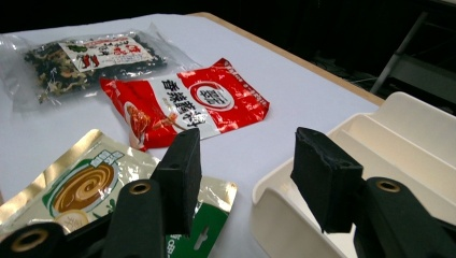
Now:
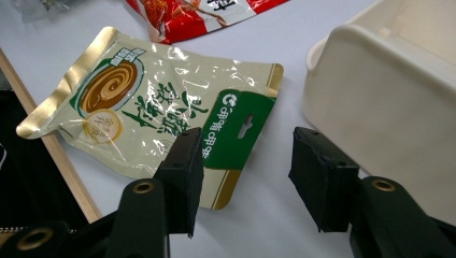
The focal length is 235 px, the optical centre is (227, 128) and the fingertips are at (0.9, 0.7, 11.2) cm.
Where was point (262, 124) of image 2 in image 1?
[216, 236]
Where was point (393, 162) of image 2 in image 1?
out of view
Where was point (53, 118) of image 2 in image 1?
[20, 214]
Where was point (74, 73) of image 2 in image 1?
[53, 170]
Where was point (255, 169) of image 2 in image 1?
out of view
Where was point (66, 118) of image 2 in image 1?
[35, 217]
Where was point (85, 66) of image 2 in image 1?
[66, 163]
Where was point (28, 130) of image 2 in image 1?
out of view
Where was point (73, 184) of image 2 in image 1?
out of view
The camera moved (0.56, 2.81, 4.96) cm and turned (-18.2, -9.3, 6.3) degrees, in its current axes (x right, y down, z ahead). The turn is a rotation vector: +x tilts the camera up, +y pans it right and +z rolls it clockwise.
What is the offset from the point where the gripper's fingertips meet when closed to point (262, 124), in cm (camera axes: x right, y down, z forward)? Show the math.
Match in image 1: (216, 236)
Lens distortion: small
Corrected for the turn = (216, 236) rotated by (18.2, 9.3, -6.3) degrees = (261, 154)
Disparity in y = 154 - 124 = 30 px
Pixels from centre = 154 - 128 = 26 px
Depth = (focal length * move down - pixels from centre * move ahead) / disparity = (235 * 2.81 - 26 * 4.96) / 30 = (660.35 - 128.96) / 30 = 531.39 / 30 = 17.7 cm
Right of the camera = (x - centre x) * depth / focal length = (262 - 227) * 17.7 / 235 = 2.6 cm
Down from the camera = (y - centre y) * depth / focal length = (124 - 128) * 17.7 / 235 = -0.3 cm
From the fingertips = (right, down, depth) - fingertips = (2.6, -0.3, 17.7) - (0.9, 0.7, 11.2) = (1.7, -1.0, 6.5) cm
Would the fingertips close on that exact spot? no
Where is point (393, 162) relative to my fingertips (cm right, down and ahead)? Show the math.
Match in image 1: out of view, so can't triangulate
Depth by eye ~ 12.5 cm
Right of the camera = (x - centre x) * depth / focal length = (393 - 227) * 12.5 / 235 = 8.8 cm
Down from the camera = (y - centre y) * depth / focal length = (162 - 128) * 12.5 / 235 = 1.8 cm
From the fingertips = (right, down, depth) - fingertips = (8.8, 1.8, 12.5) - (0.9, 0.7, 11.2) = (7.9, 1.1, 1.3) cm
Would the fingertips close on that exact spot? no
